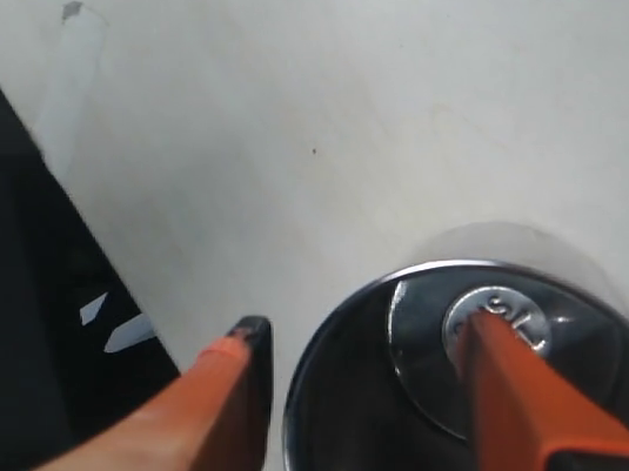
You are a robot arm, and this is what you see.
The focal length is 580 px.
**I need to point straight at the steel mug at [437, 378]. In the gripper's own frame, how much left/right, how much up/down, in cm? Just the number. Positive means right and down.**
2.2, 5.1

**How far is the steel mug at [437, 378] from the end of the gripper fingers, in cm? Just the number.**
8.2

